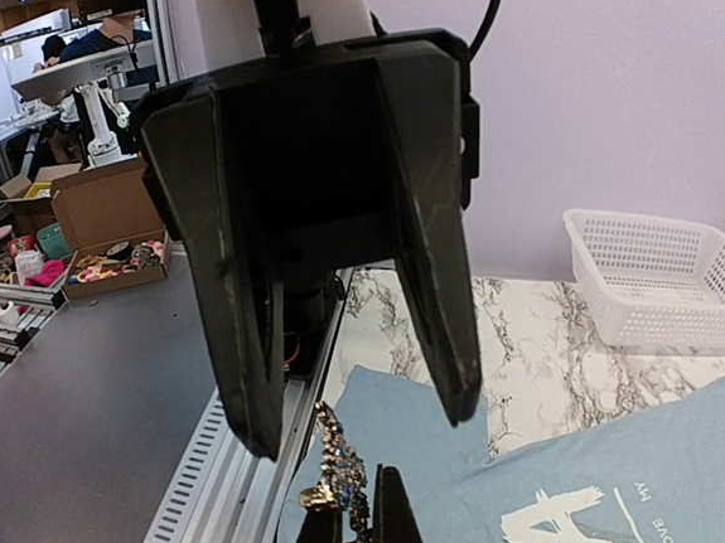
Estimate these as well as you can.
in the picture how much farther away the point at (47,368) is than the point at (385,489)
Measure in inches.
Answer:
17.2 inches.
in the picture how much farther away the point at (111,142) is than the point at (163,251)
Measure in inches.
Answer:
15.1 inches.
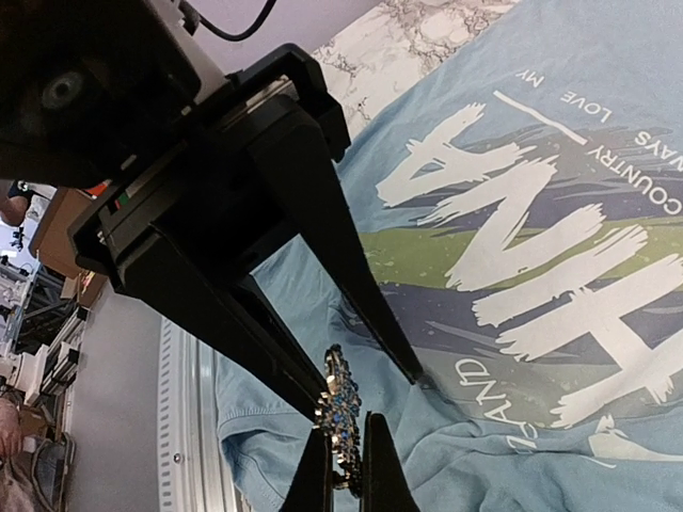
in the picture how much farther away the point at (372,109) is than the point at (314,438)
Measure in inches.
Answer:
11.2 inches.
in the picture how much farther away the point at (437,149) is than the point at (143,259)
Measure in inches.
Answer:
7.5 inches.
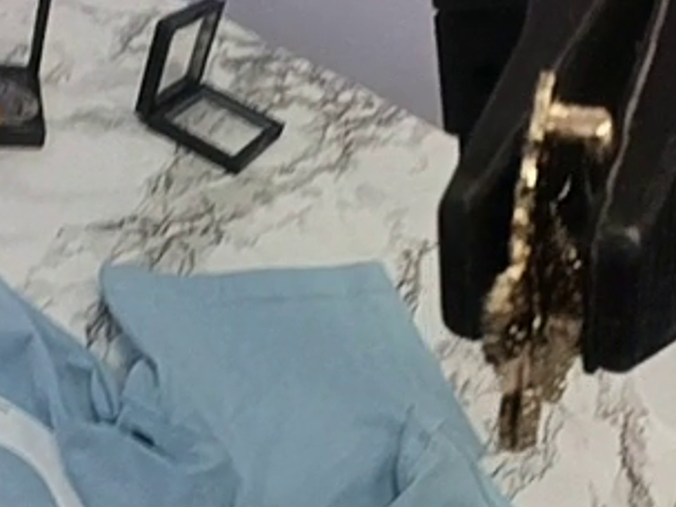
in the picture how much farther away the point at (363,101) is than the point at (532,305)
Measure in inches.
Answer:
21.0 inches.
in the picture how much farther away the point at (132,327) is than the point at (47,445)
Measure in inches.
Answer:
1.9 inches.
